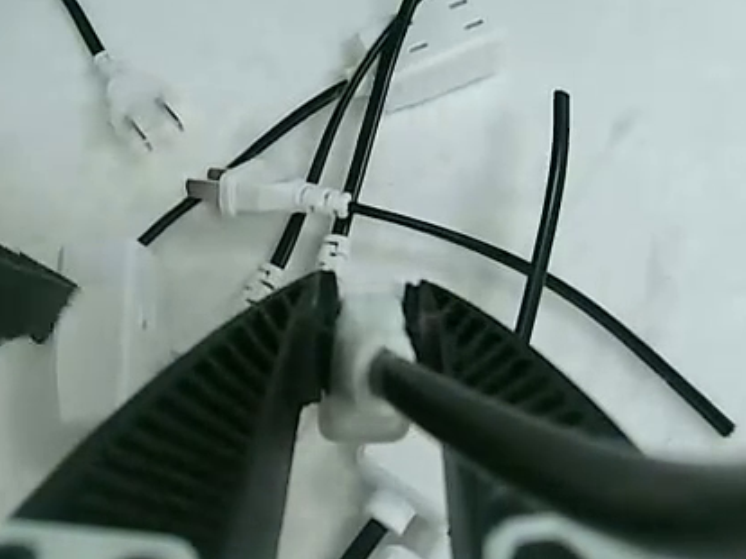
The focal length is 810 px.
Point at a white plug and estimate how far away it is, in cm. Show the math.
Position in the image: (145, 118)
Edge pixels: (109, 109), (158, 83)
Span in the image = sqrt((158 - 109)^2 + (109 - 83)^2) = 55 px
Real span ≈ 1.9 cm
Distance from the camera = focal length * real span / span in the image = 810 * 1.9 / 55 = 28.0 cm
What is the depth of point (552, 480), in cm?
7.6
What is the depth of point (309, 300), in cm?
12.4
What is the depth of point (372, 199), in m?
0.272
